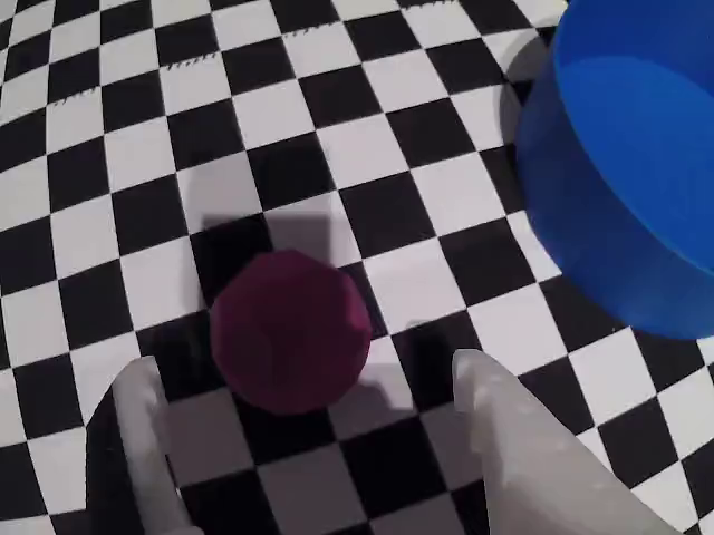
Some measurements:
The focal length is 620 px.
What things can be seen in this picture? A dark pinkish-red rounded object, a blue container, a black and white checkered surface and two pale gripper fingers.
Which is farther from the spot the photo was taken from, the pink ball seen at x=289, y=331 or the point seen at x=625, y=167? The point seen at x=625, y=167.
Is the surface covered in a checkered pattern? Yes, it is.
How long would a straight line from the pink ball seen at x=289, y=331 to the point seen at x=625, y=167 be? 0.11 metres.
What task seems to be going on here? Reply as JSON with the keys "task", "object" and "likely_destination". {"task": "pick and place", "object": "dark pinkish-red rounded object", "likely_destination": "blue container"}
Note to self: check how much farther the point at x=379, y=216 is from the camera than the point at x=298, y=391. 0.04 metres.
